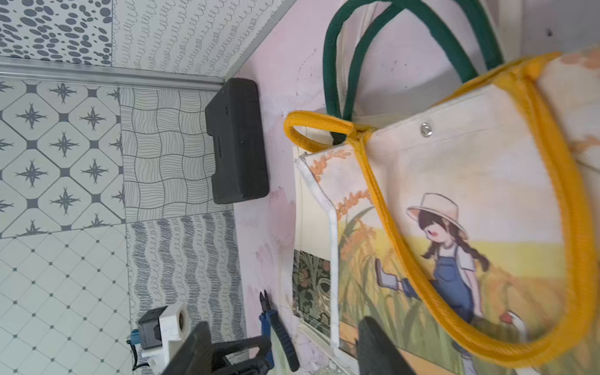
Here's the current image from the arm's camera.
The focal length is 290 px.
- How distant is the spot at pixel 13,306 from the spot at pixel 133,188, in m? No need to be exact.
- 0.30 m
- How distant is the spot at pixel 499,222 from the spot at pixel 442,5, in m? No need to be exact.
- 0.19 m
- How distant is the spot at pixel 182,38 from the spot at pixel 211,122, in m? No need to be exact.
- 0.17 m
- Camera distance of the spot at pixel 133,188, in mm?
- 676 mm
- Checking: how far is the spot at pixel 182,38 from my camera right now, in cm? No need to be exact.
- 58 cm
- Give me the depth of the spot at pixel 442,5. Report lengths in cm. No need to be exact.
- 28 cm
